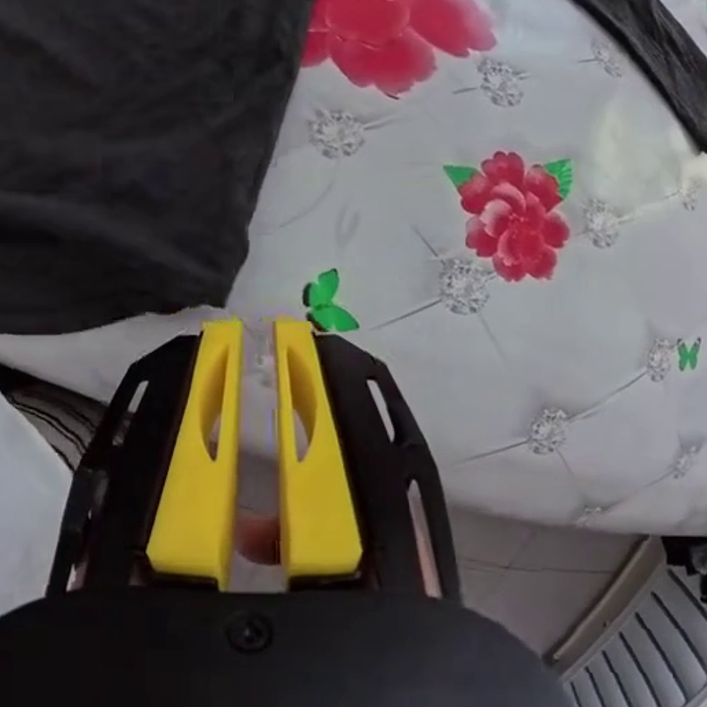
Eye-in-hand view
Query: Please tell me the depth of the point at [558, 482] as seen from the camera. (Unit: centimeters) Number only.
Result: 29.6
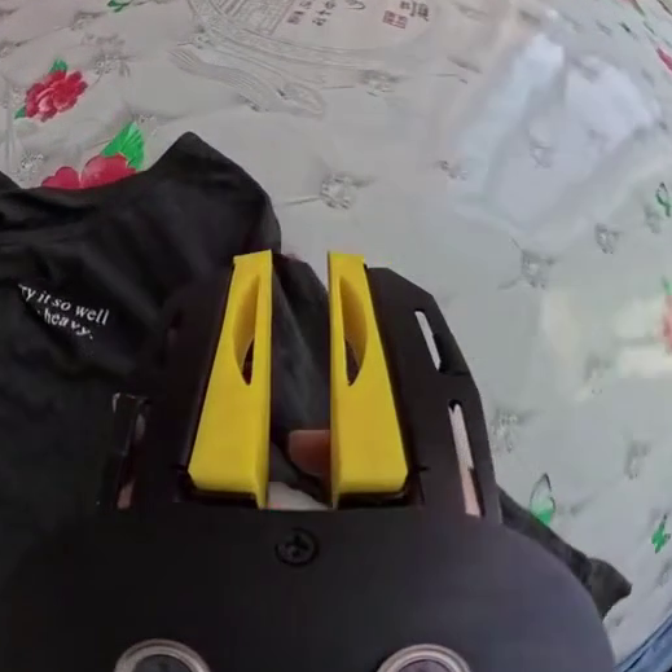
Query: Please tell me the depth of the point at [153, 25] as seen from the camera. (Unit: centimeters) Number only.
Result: 29.6
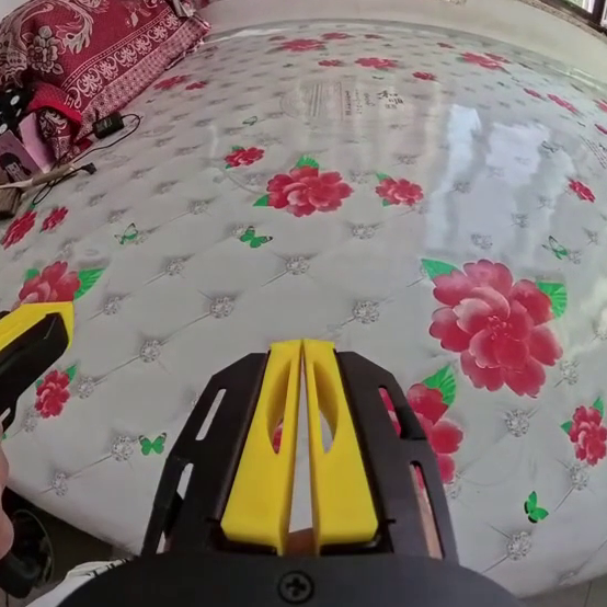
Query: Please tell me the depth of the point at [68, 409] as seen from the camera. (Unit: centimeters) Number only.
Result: 37.0
